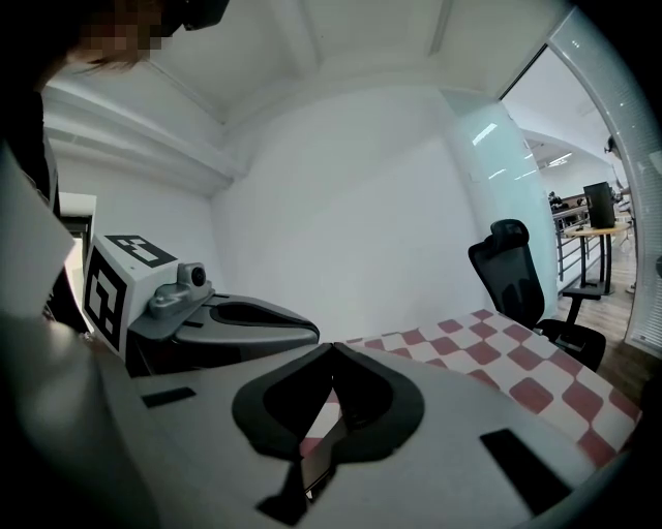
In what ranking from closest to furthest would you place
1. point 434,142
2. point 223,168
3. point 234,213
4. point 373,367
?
1. point 373,367
2. point 434,142
3. point 223,168
4. point 234,213

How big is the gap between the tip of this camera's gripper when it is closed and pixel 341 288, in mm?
1048

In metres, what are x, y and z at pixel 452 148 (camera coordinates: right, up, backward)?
(0.946, 0.933, -0.878)

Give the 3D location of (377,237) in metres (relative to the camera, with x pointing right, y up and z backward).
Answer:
(0.311, 0.205, -1.065)

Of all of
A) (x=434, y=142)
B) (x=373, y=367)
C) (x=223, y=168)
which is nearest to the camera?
(x=373, y=367)

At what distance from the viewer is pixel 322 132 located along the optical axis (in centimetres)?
105.4

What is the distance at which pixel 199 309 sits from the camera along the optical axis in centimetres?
10.2

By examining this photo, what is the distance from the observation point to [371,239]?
1.073 m

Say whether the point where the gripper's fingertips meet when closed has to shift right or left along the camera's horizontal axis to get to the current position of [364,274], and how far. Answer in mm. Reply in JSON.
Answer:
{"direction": "right", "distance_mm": 235}

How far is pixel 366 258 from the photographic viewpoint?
1092 millimetres

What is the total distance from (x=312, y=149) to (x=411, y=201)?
2.843 ft

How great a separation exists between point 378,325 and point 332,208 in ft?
3.091

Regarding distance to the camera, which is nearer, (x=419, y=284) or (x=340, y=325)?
(x=419, y=284)

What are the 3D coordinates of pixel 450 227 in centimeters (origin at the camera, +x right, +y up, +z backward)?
(85.1, 27.9, -96.1)

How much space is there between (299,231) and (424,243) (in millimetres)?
921

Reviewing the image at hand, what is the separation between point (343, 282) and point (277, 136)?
55.21 inches

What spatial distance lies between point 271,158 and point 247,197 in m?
0.404

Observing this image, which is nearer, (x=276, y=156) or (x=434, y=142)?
(x=434, y=142)

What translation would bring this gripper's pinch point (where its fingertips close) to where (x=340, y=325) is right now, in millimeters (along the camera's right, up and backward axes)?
(71, -413, -1069)

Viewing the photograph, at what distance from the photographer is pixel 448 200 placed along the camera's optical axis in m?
0.943

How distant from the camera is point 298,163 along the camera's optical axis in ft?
3.656

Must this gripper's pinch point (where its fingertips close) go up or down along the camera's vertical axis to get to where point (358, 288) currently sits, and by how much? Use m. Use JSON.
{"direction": "down", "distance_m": 0.111}

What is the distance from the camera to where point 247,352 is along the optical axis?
84 mm

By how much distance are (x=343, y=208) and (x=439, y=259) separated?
2.565 feet

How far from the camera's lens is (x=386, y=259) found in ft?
3.500

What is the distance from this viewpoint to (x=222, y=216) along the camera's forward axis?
1.309 m

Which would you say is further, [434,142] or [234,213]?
[234,213]
